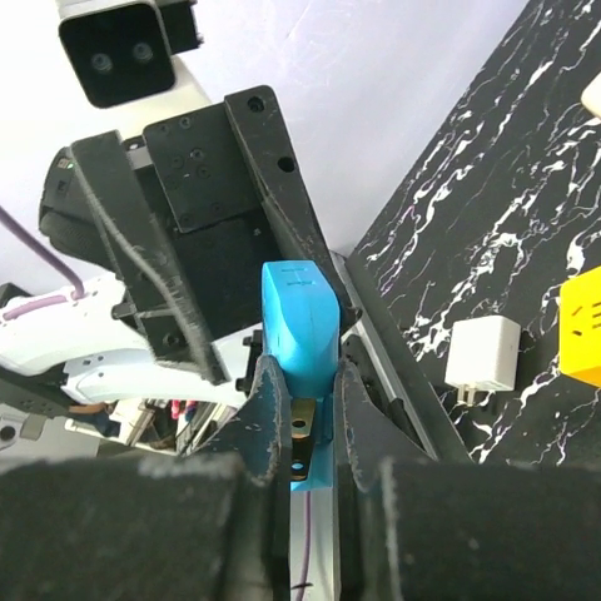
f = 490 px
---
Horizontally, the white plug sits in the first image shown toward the right.
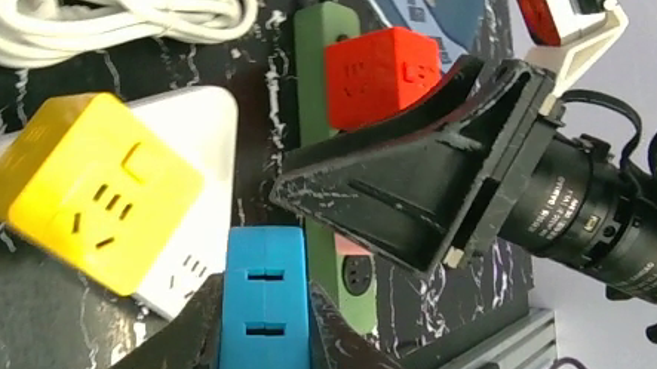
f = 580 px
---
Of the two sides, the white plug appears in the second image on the left.
